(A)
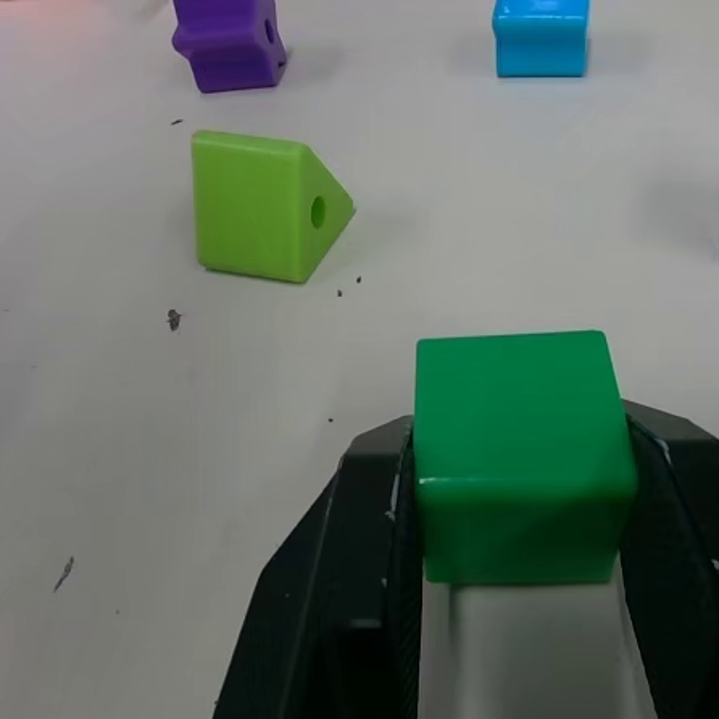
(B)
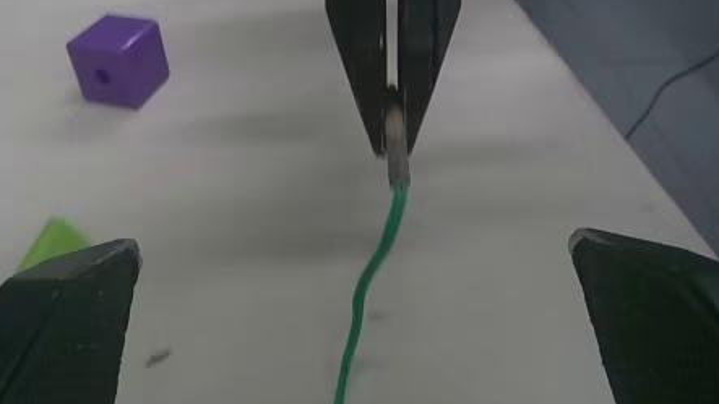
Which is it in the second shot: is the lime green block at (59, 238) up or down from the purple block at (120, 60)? down
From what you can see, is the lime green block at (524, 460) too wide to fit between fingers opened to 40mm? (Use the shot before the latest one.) nope
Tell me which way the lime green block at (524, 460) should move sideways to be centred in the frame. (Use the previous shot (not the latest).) left
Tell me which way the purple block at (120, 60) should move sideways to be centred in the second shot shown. right
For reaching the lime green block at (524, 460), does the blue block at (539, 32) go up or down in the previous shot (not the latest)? down
